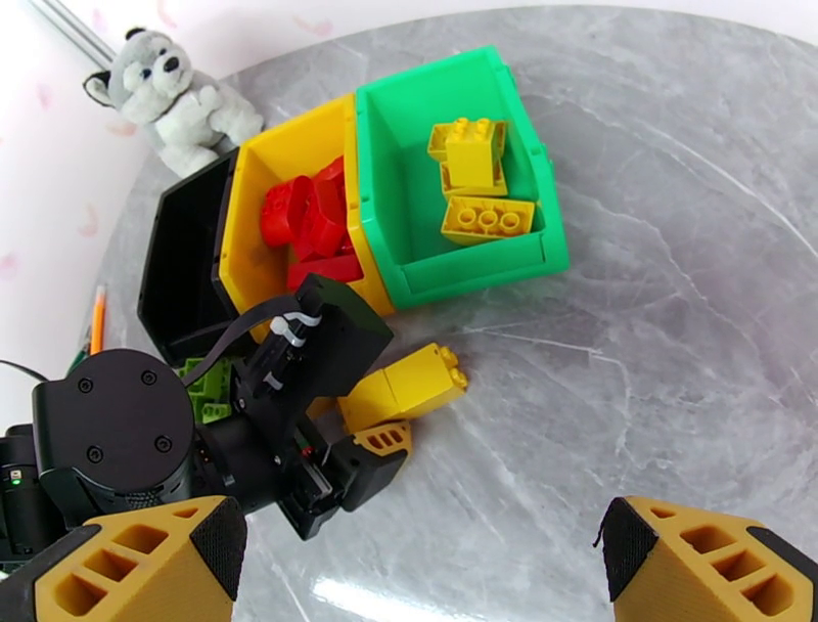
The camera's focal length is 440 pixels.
Picture the gripper moving 40 cm forward the way it points: would its fingertips end up short of the green container at (x=481, y=271)? Reply YES or NO.
NO.

Relative to the gripper's fingertips, which is closer, the black container at (x=174, y=276) or the yellow container at (x=240, y=215)?
yellow container

Which side should the gripper move toward to increase its distance from the green container at (x=481, y=271)?
left

